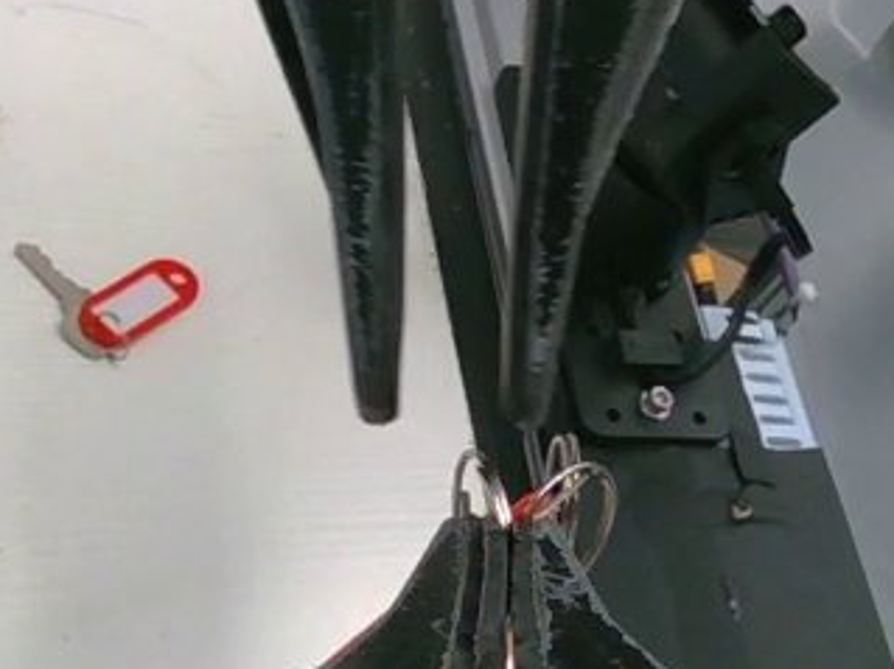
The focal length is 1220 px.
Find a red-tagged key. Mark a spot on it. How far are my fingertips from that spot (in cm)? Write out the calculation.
Where the fingertips would meet: at (510, 547), depth ≈ 14.9 cm
Red-tagged key: at (155, 289), depth ≈ 43.7 cm
Forward = object depth − fingertip depth = 43.7 − 14.9 = 28.8 cm
Right of the fingertips ≈ -13.0 cm
Down from the fingertips ≈ -5.7 cm
Straight-line distance = √(forward² + right² + down²) = √(28.8² + (-13.0)² + (-5.7)²) = 32.1 cm
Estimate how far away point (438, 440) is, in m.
0.453
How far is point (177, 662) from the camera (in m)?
0.375
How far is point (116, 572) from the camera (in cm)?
38.2
